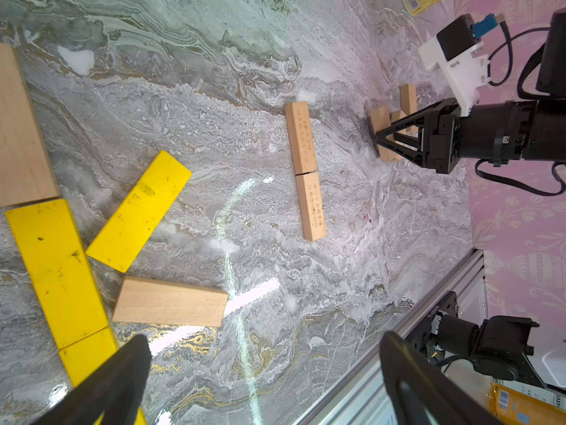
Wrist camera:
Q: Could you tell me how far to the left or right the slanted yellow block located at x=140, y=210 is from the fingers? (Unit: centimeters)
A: That's 9.6 centimeters to the left.
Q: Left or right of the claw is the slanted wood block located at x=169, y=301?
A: From what I can see, left.
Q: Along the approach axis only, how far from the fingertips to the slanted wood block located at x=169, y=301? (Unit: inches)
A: It's 3.2 inches.
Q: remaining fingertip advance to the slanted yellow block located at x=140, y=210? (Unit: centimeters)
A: That'd be 10.0 centimeters.
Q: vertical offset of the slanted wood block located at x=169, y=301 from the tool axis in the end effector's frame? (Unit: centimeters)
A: Go 6.3 centimeters down.
